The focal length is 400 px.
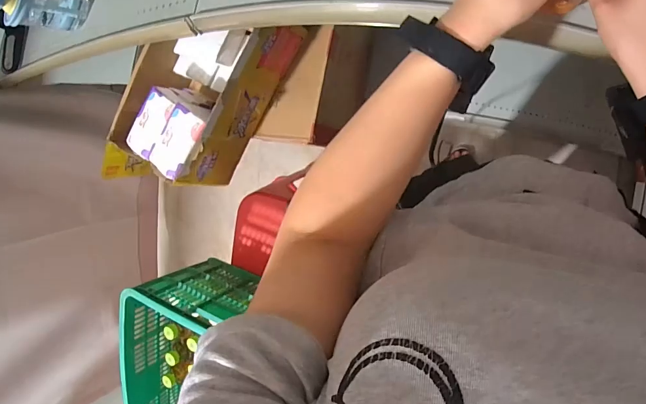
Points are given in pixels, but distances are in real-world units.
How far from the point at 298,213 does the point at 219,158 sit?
0.591m

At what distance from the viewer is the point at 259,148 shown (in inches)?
57.76

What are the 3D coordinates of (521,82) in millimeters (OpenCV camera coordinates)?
(491, -329, 922)

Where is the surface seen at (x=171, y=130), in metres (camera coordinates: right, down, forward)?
(-0.298, -0.144, 0.738)

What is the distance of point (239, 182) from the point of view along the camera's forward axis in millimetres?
1587

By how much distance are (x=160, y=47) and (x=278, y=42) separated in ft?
0.927

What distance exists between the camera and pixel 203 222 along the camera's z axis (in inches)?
64.49

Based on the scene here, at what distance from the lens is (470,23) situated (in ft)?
0.816

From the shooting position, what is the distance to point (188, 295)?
31.14 inches

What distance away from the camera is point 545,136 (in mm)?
1024

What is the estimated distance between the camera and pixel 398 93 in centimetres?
26.7

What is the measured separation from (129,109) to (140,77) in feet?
0.239

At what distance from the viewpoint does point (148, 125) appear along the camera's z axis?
76.7cm

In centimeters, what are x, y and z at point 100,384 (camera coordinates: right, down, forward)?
(-86.3, 60.4, 121.4)

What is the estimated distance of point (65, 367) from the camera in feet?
3.954
